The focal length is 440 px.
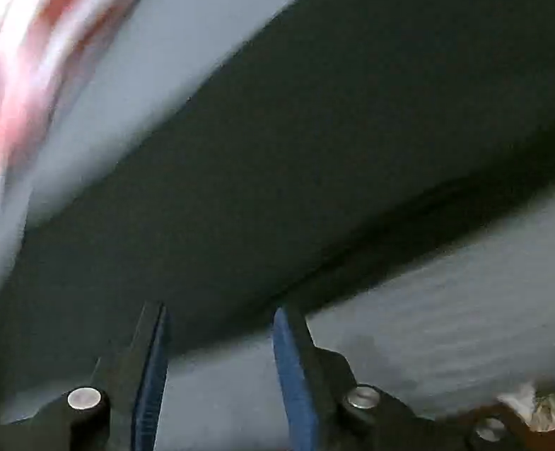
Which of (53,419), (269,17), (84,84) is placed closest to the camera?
(53,419)

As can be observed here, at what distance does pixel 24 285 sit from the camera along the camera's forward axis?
1.469 ft

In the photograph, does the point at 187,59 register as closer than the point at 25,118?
Yes

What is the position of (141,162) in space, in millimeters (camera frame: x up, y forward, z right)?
(50, 328, -107)

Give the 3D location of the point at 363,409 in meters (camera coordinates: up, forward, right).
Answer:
(-0.034, 0.075, 0.017)

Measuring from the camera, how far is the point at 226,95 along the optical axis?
0.888ft

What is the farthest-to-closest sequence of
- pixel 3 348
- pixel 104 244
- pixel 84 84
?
1. pixel 84 84
2. pixel 3 348
3. pixel 104 244

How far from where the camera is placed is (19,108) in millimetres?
597

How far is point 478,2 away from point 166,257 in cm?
21.9

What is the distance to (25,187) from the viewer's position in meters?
0.626

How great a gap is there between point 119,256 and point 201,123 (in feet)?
0.372

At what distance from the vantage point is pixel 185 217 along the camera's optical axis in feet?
0.844

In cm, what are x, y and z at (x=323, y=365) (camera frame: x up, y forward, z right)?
(-3.1, 9.2, 1.1)

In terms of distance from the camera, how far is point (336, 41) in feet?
0.698

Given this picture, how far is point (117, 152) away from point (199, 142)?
0.134 m

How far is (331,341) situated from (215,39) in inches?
9.63

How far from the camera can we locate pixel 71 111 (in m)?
0.560

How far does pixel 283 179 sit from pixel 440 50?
96mm

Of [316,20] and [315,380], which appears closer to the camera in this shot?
[315,380]

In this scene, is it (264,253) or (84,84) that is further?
(84,84)

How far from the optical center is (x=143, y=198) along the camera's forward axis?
12.02 inches

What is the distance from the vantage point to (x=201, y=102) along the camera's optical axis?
0.292m

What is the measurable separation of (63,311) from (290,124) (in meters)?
0.266
